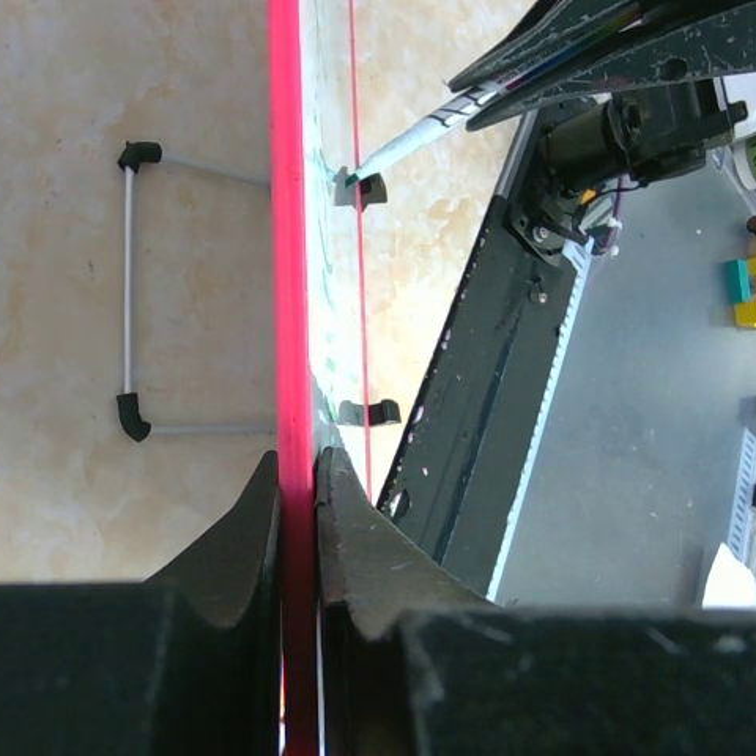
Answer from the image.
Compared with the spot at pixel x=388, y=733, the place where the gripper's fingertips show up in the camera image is higher.
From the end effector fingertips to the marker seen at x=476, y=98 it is 18.5 centimeters.
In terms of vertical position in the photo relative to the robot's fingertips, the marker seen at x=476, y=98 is further up.
